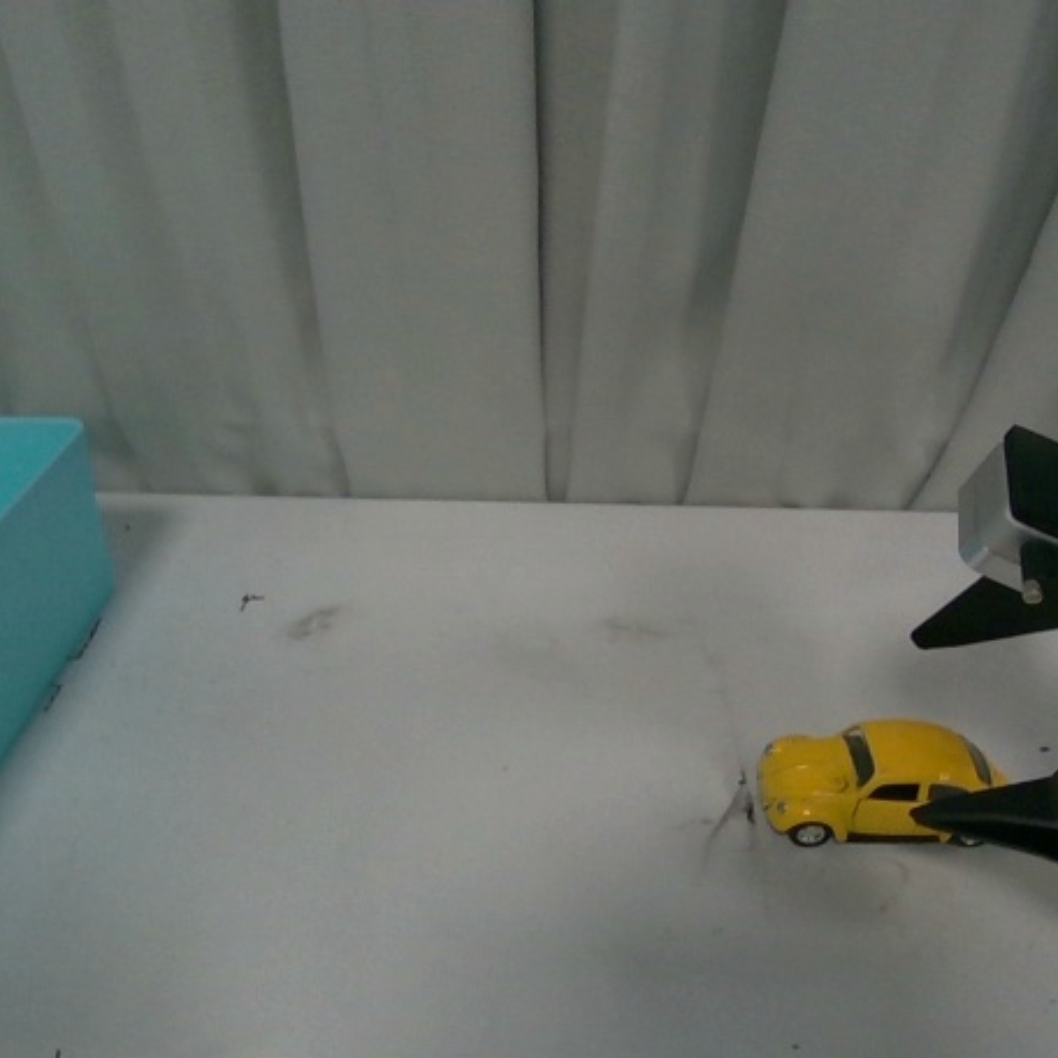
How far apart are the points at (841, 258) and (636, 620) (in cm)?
21.6
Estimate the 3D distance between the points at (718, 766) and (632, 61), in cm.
32.5
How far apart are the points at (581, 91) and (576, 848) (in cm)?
36.4
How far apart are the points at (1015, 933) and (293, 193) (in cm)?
46.9
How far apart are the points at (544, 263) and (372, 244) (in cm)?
9.3
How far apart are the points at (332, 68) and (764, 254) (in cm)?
22.6
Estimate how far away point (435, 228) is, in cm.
46.3
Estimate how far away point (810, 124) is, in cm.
42.2
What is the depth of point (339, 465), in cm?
58.2
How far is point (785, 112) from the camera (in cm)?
42.0
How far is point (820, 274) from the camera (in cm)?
46.8
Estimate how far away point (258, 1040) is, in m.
0.33
